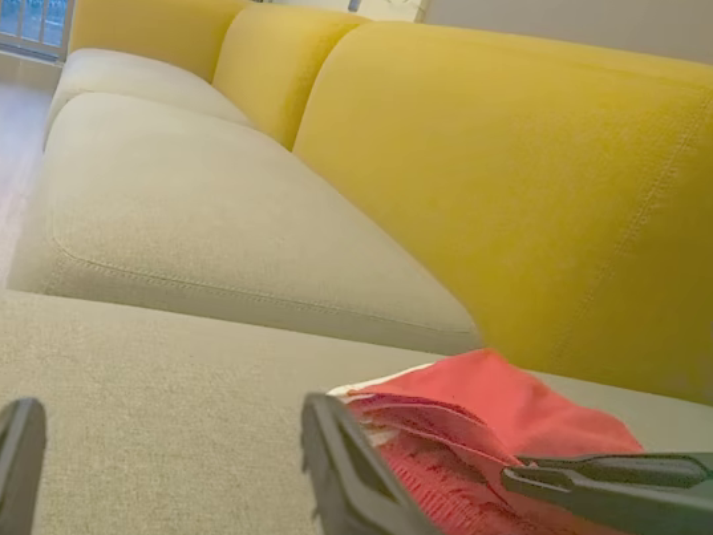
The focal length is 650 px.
Let me check the distance from the surface at (604, 394) to the garment @ (486, 424). [inches] Just the number.
14.5
Let me check the distance from the surface at (405, 76) to the surface at (275, 126). [inches] Just the number.
26.3
Let me check the distance from the surface at (243, 469) to the surface at (410, 44). [inches] Just the number.
47.0
Let me check the distance from the surface at (591, 154) to the surface at (559, 96). [inches] Just the number.
5.0
is the garment @ (486, 424) nearer to camera compared to the surface at (604, 394)
Return a boolean.
True
Depth estimate for the surface at (405, 76), please. [inches] Just the number.
52.2
how much farther is the surface at (275, 126) compared to the surface at (559, 96)
[inches] Just the number.
37.8
